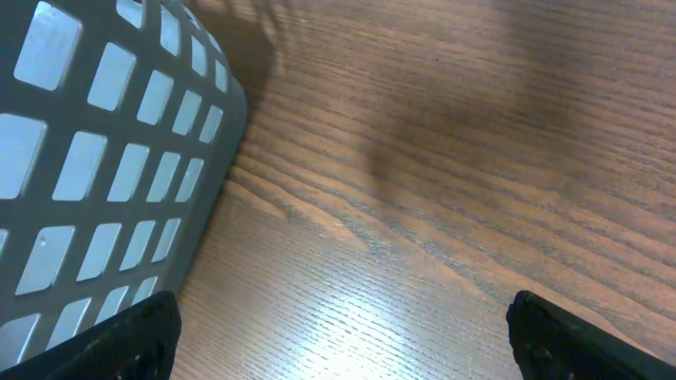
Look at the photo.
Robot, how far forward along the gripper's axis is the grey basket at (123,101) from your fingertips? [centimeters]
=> 5.9 centimeters
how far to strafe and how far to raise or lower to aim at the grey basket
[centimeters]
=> left by 8.1 centimeters, up by 4.6 centimeters
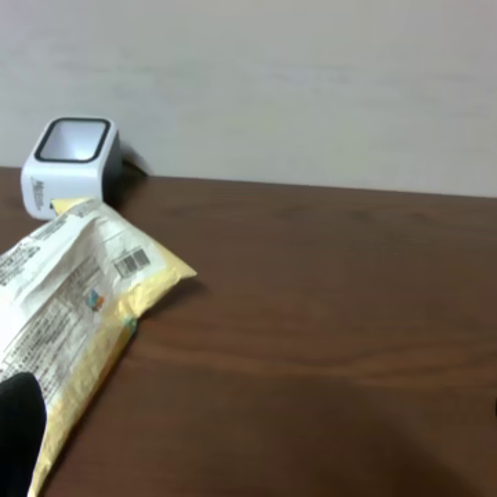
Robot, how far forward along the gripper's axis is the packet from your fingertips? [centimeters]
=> 15.8 centimeters
